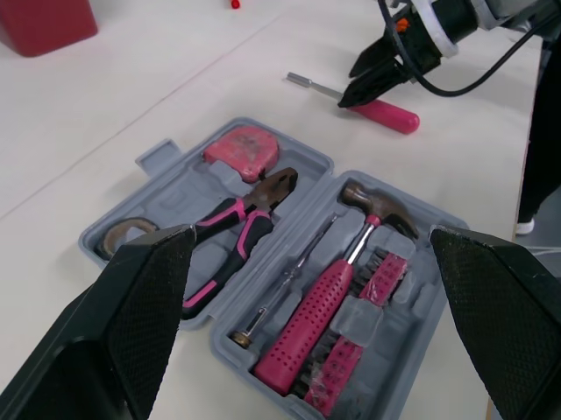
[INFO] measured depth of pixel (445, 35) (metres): 0.304
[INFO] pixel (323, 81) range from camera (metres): 0.440
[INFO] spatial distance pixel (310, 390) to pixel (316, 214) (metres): 0.130
